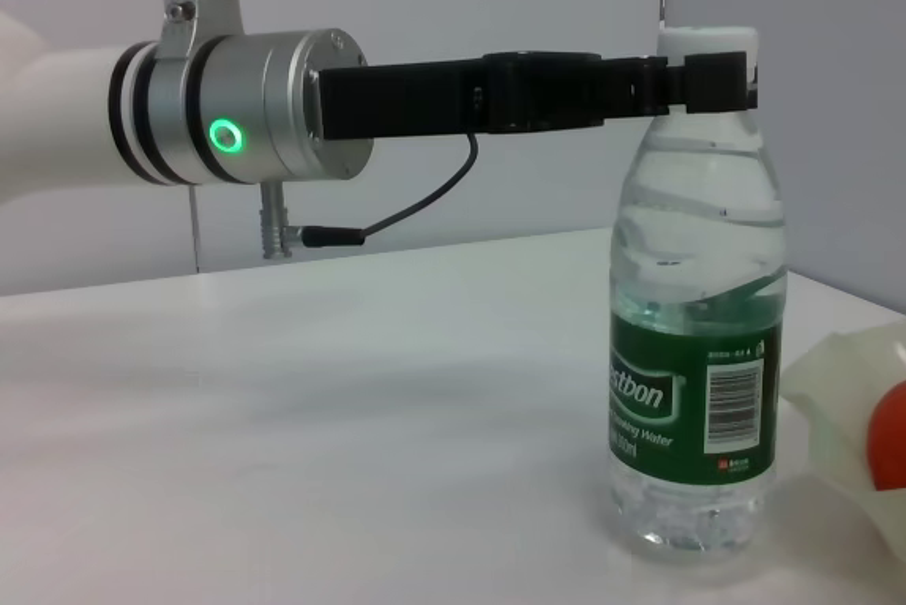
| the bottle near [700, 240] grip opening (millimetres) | 56 |
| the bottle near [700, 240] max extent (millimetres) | 168 |
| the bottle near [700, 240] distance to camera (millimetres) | 301 |
